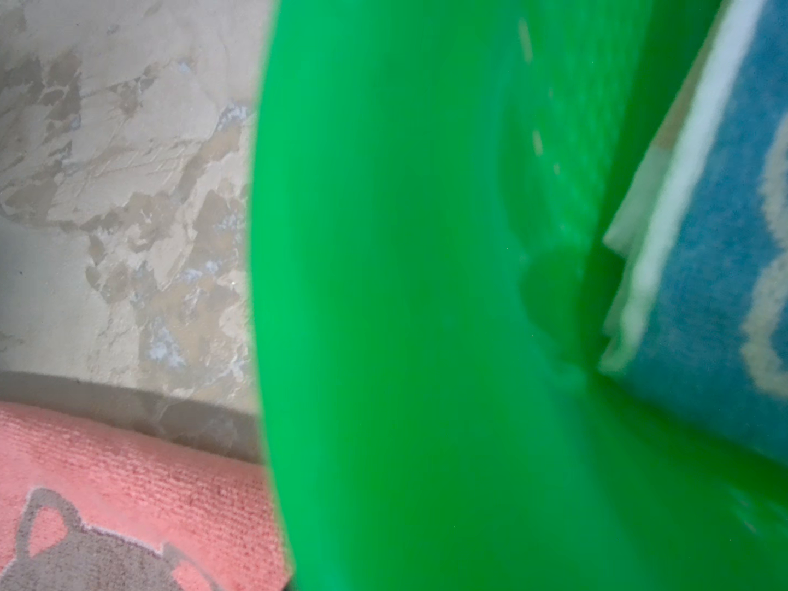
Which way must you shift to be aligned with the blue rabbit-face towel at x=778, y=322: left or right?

right

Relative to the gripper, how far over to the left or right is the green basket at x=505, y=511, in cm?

1.8 to the right

